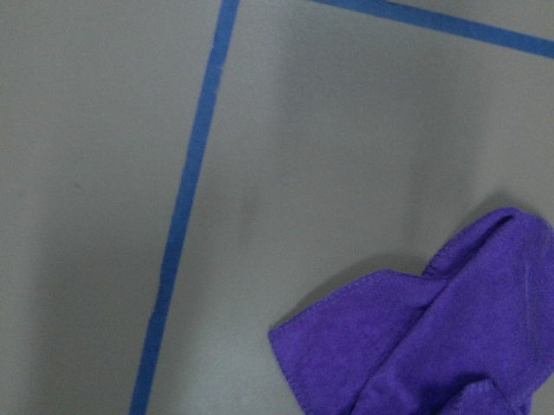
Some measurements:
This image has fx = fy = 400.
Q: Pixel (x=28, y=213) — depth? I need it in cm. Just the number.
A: 23.3
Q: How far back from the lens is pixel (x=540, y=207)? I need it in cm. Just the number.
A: 23.9
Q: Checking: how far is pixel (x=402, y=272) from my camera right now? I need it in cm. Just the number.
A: 22.7
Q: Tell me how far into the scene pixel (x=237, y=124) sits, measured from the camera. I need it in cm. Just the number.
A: 23.2
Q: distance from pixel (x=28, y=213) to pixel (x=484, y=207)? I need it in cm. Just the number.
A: 26.9
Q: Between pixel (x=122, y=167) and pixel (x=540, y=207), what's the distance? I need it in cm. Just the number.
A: 24.9
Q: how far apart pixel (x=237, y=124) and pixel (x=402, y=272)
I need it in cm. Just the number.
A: 12.7
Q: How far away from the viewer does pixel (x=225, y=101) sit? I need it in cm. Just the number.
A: 23.1
